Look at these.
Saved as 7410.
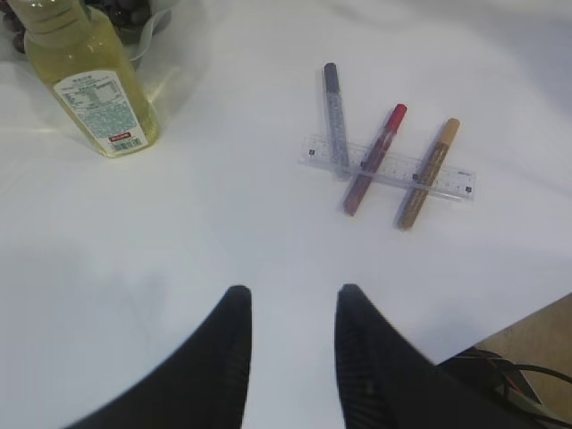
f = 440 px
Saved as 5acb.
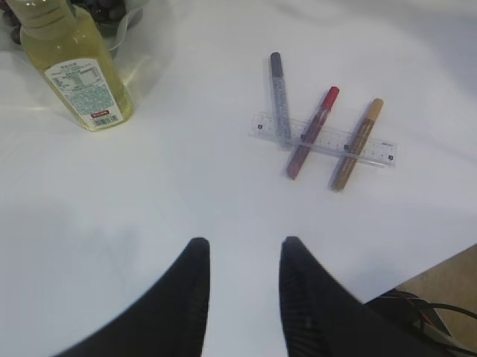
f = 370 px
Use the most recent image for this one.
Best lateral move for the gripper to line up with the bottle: left.
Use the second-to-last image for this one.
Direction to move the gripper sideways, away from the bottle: right.
